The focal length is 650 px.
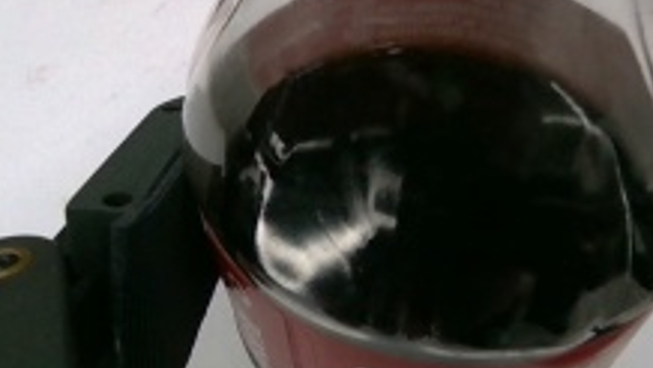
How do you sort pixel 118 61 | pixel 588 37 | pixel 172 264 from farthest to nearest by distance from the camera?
pixel 118 61 → pixel 172 264 → pixel 588 37

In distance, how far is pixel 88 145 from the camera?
0.248 meters

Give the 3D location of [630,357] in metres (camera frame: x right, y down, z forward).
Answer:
(0.093, 0.053, 0.196)

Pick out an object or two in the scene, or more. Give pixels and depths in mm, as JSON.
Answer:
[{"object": "cola bottle", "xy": [453, 219], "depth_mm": 68}]

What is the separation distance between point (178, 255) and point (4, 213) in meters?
0.169

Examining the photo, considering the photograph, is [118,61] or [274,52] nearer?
[274,52]

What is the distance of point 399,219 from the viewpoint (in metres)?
0.068

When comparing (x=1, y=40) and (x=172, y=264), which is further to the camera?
(x=1, y=40)

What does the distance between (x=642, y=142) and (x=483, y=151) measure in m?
0.018

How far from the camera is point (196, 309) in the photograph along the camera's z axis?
95mm

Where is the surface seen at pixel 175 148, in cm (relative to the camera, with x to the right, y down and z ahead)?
(-2.1, -0.5, 9.2)

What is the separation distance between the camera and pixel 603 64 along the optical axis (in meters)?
0.065

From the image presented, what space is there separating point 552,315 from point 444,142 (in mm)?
23

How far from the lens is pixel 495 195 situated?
0.067 metres

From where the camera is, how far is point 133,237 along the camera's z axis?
7.6cm

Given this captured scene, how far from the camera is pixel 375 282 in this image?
0.070 metres

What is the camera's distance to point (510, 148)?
2.60 inches
